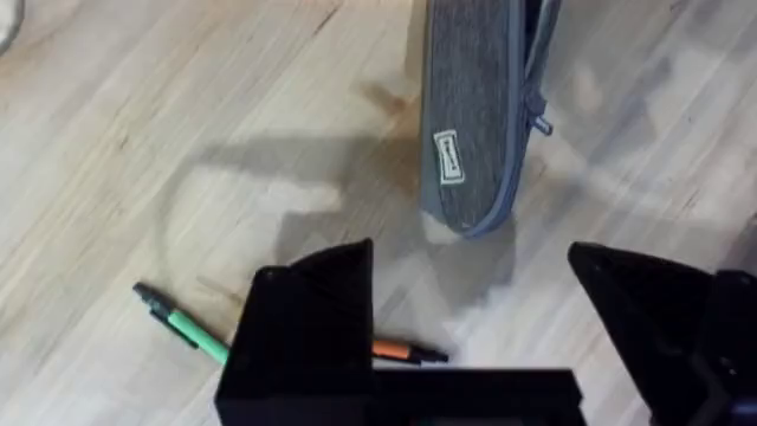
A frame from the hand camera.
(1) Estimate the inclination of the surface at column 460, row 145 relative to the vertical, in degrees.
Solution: 19°
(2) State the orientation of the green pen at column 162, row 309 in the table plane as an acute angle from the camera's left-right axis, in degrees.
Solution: 42°
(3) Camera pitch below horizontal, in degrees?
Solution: 81°
